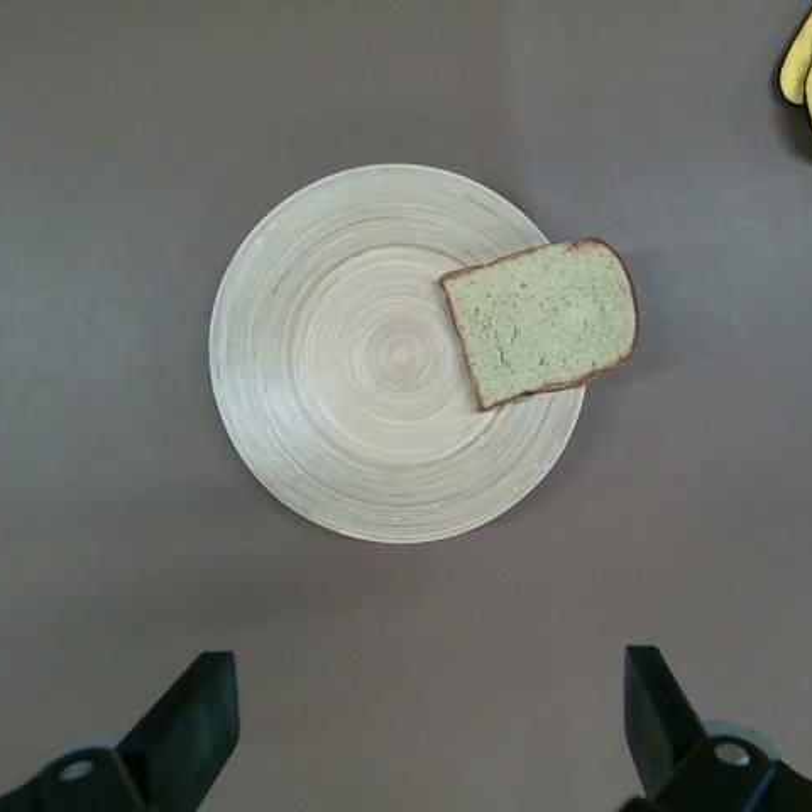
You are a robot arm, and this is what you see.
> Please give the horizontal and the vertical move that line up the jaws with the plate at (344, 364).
left by 101 millimeters, up by 69 millimeters
